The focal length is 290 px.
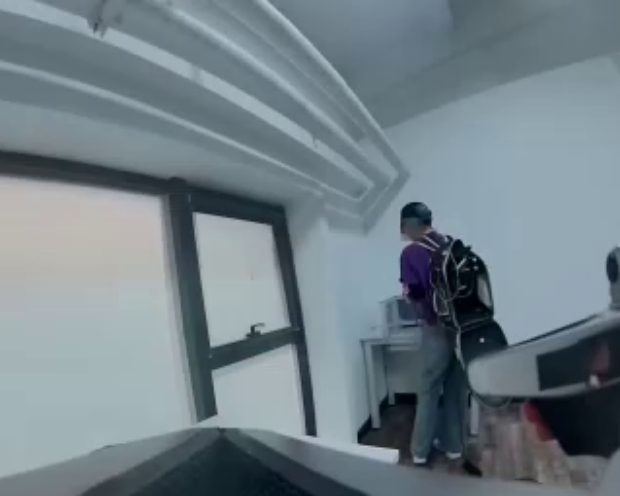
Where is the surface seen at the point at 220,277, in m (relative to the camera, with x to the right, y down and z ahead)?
(-0.476, 0.156, 1.527)

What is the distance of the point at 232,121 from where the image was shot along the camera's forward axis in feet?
4.429

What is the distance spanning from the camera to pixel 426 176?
276.5 centimetres

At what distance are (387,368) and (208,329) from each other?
6.295 feet

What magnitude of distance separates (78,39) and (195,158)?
2.238ft

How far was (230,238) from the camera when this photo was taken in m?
1.678

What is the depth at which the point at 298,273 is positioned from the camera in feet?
6.943

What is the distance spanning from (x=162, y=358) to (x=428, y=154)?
275.4 cm

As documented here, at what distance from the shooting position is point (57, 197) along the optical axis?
86.7cm

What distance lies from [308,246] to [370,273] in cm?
91.0

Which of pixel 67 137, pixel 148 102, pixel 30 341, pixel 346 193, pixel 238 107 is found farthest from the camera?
pixel 346 193

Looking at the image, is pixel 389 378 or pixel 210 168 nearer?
pixel 210 168

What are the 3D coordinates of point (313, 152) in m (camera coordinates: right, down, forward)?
(0.039, -0.601, 1.877)

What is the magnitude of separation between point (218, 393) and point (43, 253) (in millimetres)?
1044

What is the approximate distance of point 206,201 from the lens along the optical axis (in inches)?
60.57

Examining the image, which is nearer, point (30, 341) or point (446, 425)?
point (30, 341)

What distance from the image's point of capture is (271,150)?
1.606m

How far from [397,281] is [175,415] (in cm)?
219.1

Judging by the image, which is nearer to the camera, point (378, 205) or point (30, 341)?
point (30, 341)

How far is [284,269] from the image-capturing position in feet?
6.795

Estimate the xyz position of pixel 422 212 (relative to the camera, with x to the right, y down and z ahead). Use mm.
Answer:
(749, -234, 2011)

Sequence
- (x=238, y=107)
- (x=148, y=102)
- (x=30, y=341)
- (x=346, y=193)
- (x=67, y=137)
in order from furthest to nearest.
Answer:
(x=346, y=193)
(x=238, y=107)
(x=148, y=102)
(x=67, y=137)
(x=30, y=341)

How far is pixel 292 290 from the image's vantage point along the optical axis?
2.066 metres
